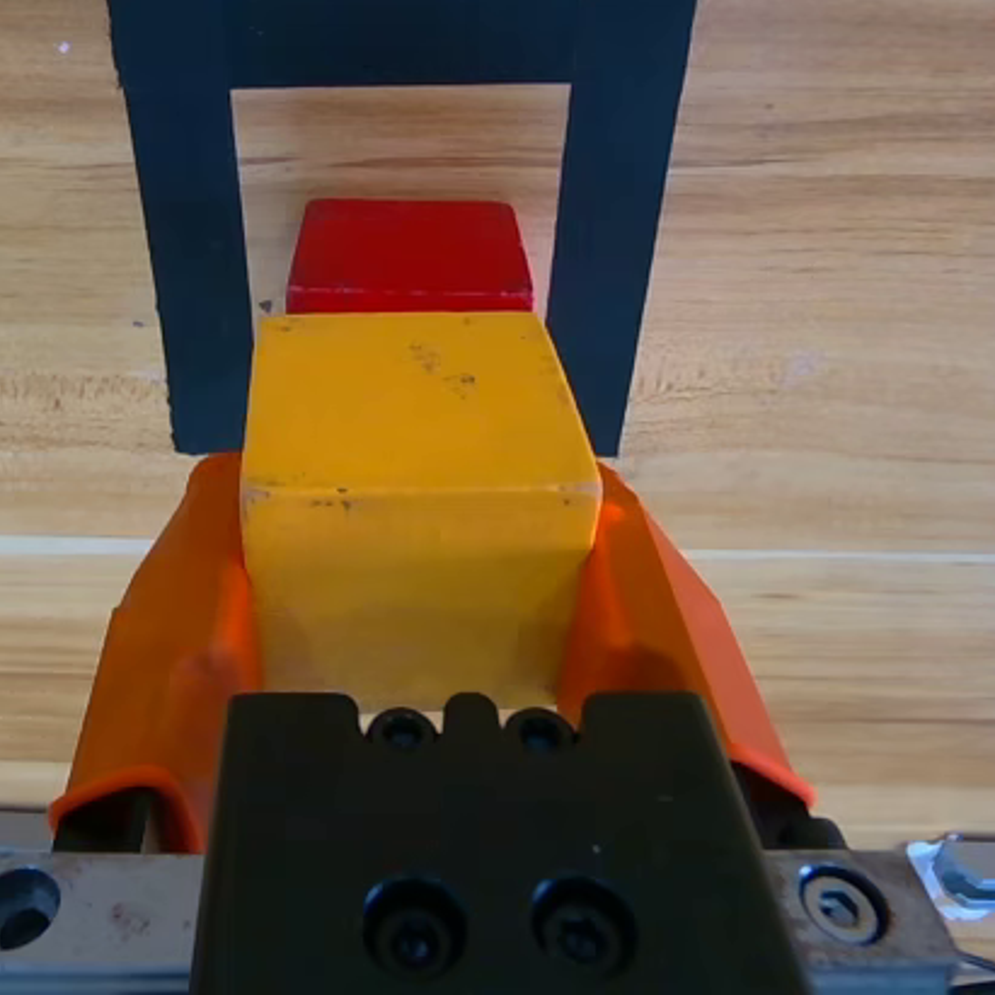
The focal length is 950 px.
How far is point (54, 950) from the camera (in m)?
0.076
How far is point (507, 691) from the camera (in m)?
0.137
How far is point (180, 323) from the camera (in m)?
0.203
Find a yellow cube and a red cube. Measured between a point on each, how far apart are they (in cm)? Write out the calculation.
Yellow cube: at (417, 475), depth ≈ 11.9 cm
Red cube: at (412, 257), depth ≈ 16.3 cm
Offset in the image plane ≈ 3.5 cm
Depth offset = 16.3 - 11.9 = 4.4 cm
Distance = √(offset in the image plane² + depth offset²) = √(3.5² + 4.4²) = 5.6 cm
